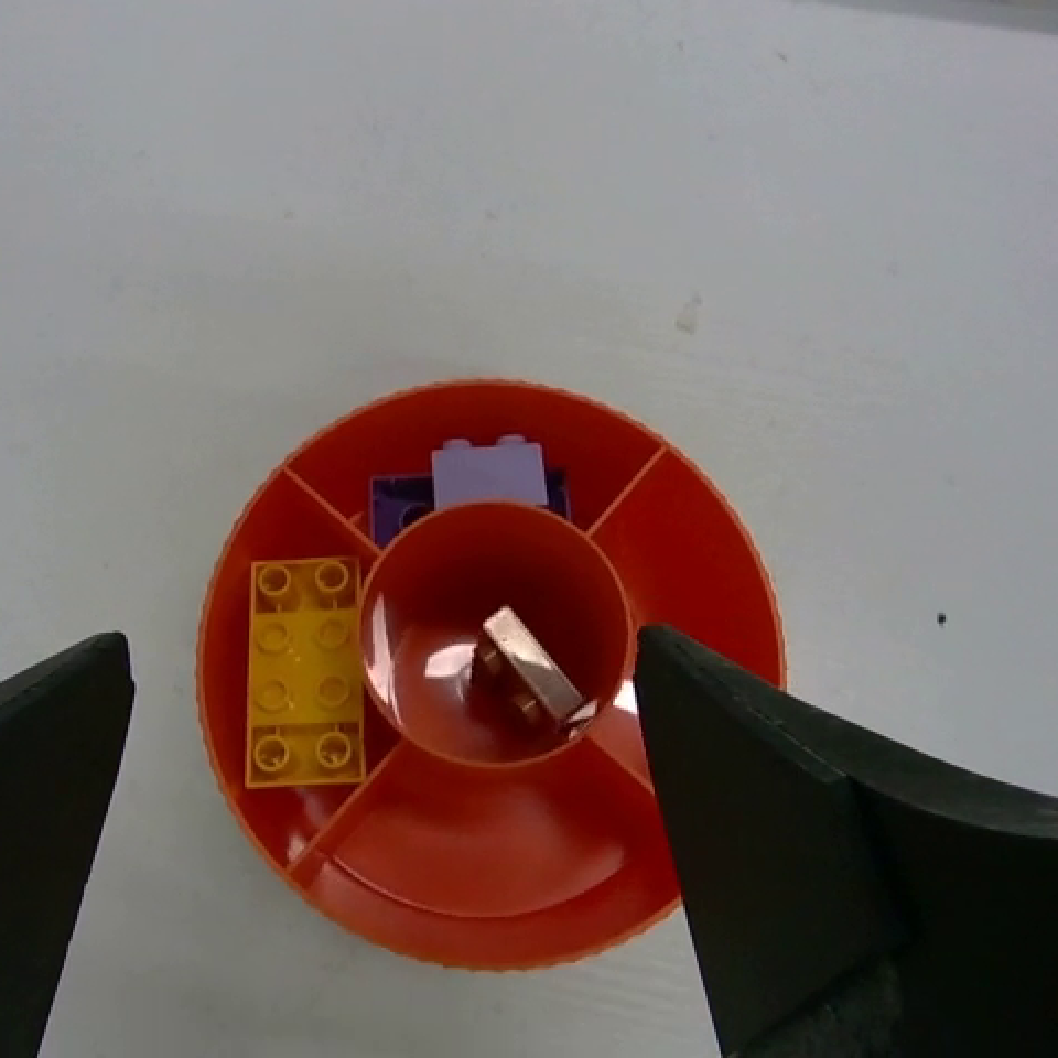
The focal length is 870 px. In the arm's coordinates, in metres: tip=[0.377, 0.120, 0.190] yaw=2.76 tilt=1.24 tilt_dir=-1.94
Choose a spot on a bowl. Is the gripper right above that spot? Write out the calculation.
Bowl: pixel (497, 937)
Going straight down, the gripper lands at: (399, 702)
Gap right in the image ≈ 0.022 m
Gap up in the image ≈ -0.052 m
Image right, in the arm's axes = (cos(yaw), sin(yaw)) = (cos(2.76), sin(2.76)) = (-0.928, 0.372)
Image up, in the arm's axes = (-sin(yaw), cos(yaw)) = (-0.372, -0.928)
Move = gap right × image right + gap up × image up = 0.022 × (-0.928, 0.372) + (-0.052) × (-0.372, -0.928) = (-0.001, 0.056) m
New position = tip + move = (0.377, 0.120) + (-0.001, 0.056) = (0.376, 0.176) m
Distance to move = √((-0.001)² + 0.056²) = 0.056 m
Lined up (within 0.02 m)? 0.056 ≥ 0.02, so no
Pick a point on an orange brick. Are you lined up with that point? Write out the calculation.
Orange brick: pixel (307, 668)
Going straight down, the gripper lands at: (399, 702)
Gap right in the image ≈ -0.026 m
Gap up in the image ≈ 0.014 m
Image right, in the arm's axes = (cos(yaw), sin(yaw)) = (cos(2.76), sin(2.76)) = (-0.928, 0.372)
Image up, in the arm's axes = (-sin(yaw), cos(yaw)) = (-0.372, -0.928)
Move = gap right × image right + gap up × image up = -0.026 × (-0.928, 0.372) + 0.014 × (-0.372, -0.928) = (0.019, -0.023) m
New position = tip + move = (0.377, 0.120) + (0.019, -0.023) = (0.396, 0.097) m
Distance to move = √(0.019² + (-0.023)²) = 0.030 m
Lined up (within 0.02 m)? 0.030 ≥ 0.02, so no
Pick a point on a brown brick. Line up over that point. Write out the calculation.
Brown brick: pixel (530, 664)
Going straight down, the gripper lands at: (399, 702)
Gap right in the image ≈ 0.031 m
Gap up in the image ≈ 0.010 m
Image right, in the arm's axes = (cos(yaw), sin(yaw)) = (cos(2.76), sin(2.76)) = (-0.928, 0.372)
Image up, in the arm's axes = (-sin(yaw), cos(yaw)) = (-0.372, -0.928)
Move = gap right × image right + gap up × image up = 0.031 × (-0.928, 0.372) + 0.010 × (-0.372, -0.928) = (-0.032, 0.002) m
New position = tip + move = (0.377, 0.120) + (-0.032, 0.002) = (0.345, 0.122) m
Distance to move = √((-0.032)² + 0.002²) = 0.032 m
Lined up before moving (within 0.02 m)? 0.032 ≥ 0.02, so no
